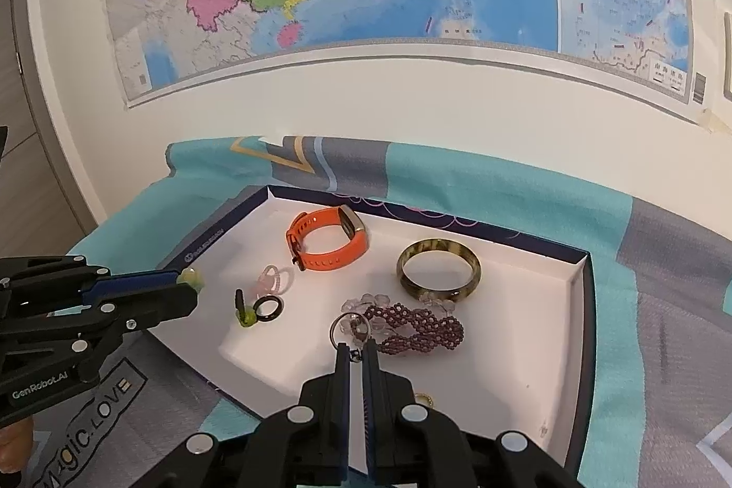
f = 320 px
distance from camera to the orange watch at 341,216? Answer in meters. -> roughly 0.271 meters
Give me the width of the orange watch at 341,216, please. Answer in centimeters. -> roughly 6.0 centimeters
